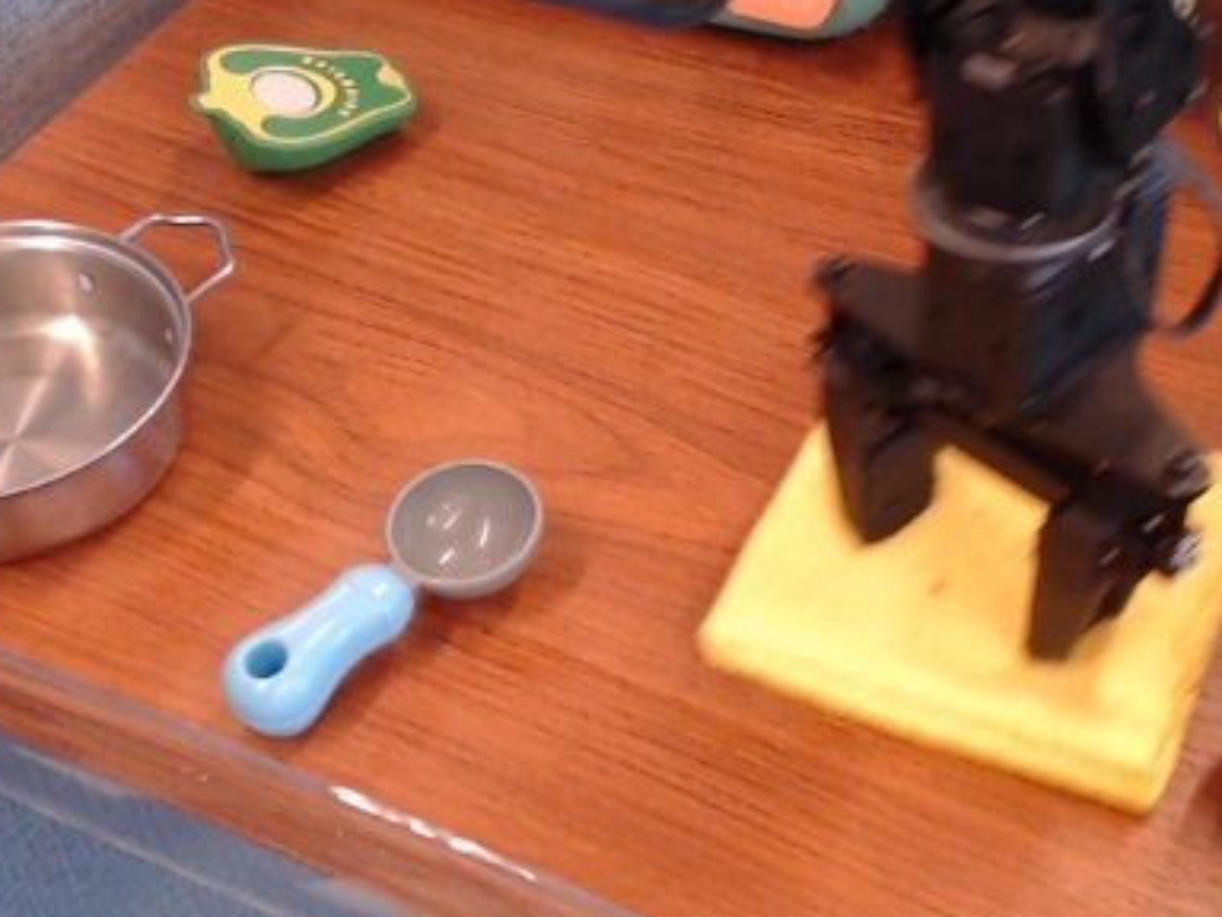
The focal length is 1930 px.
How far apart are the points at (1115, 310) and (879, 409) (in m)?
0.059
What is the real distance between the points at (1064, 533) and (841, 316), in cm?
7.6
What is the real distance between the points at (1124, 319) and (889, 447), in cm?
6.6
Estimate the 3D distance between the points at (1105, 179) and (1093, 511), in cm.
6.8
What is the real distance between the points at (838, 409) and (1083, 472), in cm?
6.0
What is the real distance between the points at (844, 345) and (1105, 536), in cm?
7.8
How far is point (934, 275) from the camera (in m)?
0.392
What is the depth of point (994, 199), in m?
0.367
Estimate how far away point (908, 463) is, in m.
0.456
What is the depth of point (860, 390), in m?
0.430
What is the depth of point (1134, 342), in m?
0.408
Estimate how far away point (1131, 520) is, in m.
0.395
